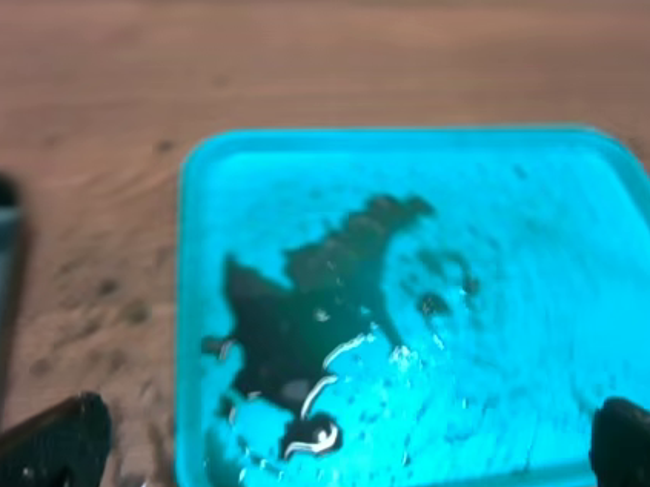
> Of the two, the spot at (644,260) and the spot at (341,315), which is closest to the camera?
the spot at (341,315)
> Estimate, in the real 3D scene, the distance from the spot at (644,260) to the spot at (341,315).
10.5 inches
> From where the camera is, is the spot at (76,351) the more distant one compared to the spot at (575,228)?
no
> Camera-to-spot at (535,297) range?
14.8 inches
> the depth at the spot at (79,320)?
13.3 inches
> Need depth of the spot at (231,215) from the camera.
15.5 inches
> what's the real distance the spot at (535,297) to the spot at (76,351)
12.9 inches
